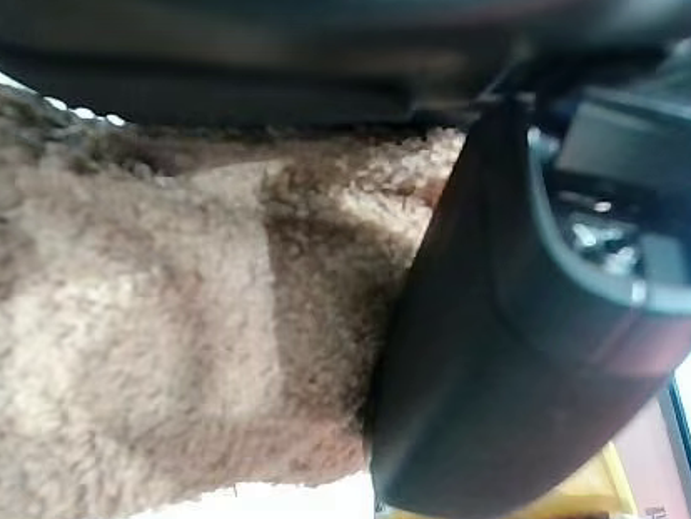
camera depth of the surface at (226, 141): 9.0 centimeters
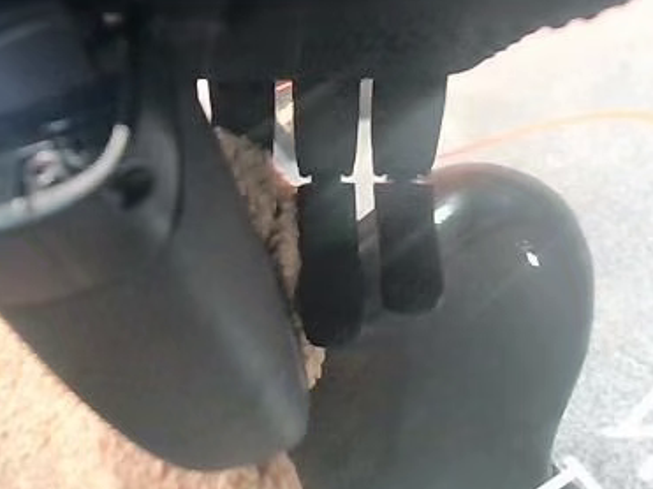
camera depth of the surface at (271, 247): 10.2 centimeters
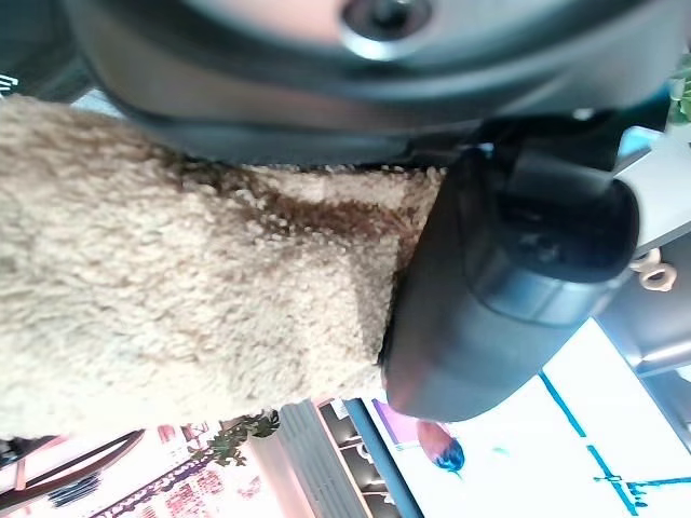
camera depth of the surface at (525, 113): 5.5 centimeters
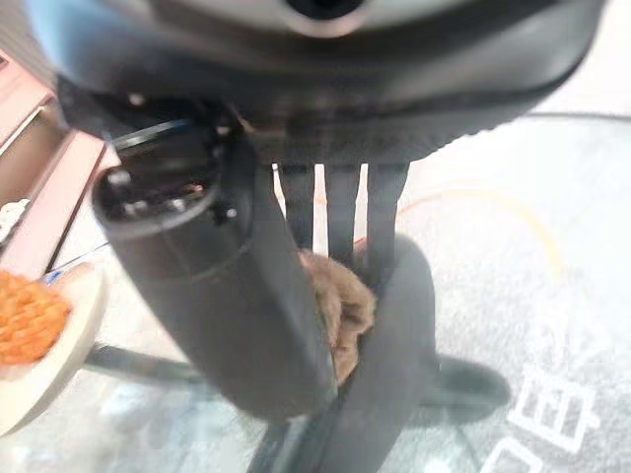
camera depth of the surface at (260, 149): 6.5 centimeters
